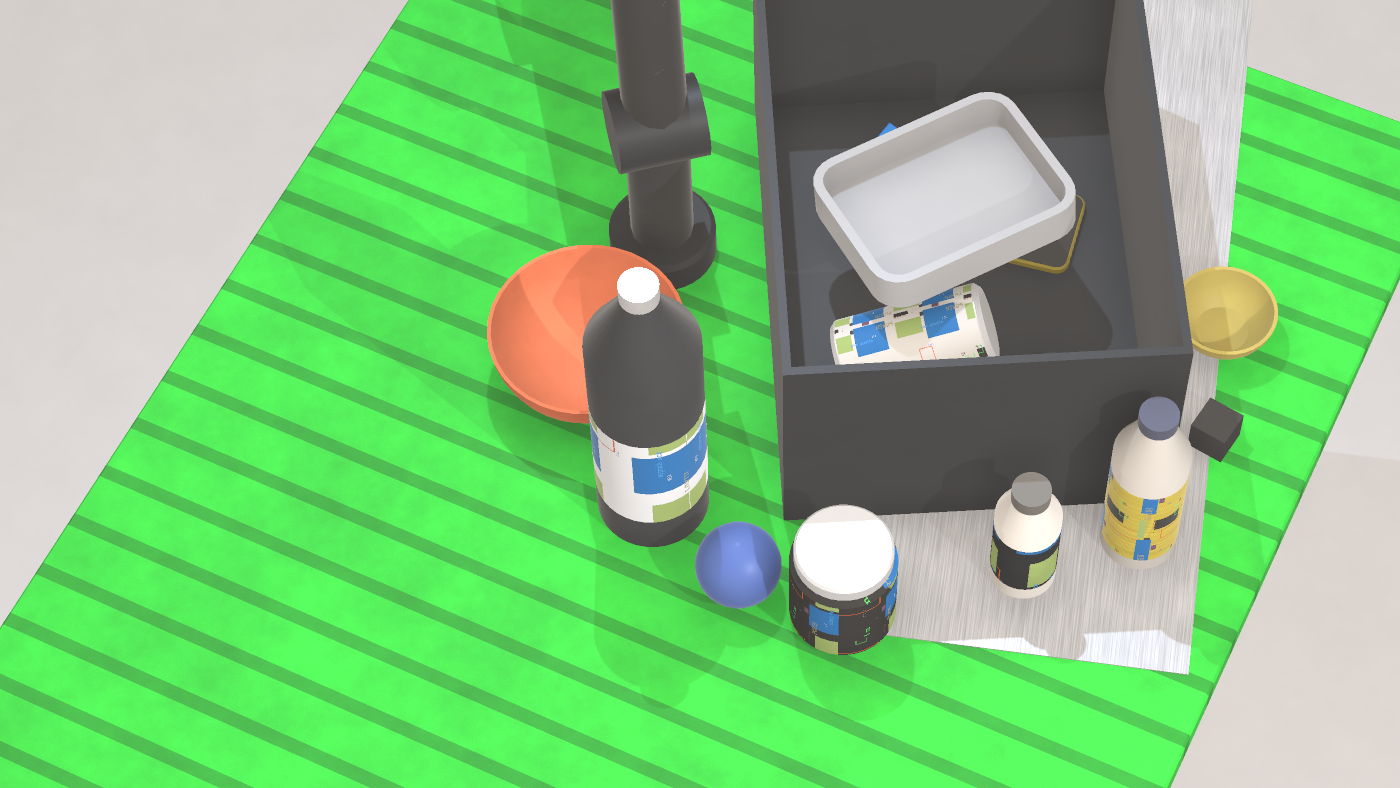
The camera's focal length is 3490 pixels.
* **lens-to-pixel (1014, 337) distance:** 9 feet.
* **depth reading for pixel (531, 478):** 9 feet.
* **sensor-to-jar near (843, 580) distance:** 8 feet.
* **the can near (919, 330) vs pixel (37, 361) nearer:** The can near (919, 330).
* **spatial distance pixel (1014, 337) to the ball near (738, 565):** 1 foot.
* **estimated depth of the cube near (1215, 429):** 9 feet.
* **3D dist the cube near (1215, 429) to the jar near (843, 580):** 1 foot.
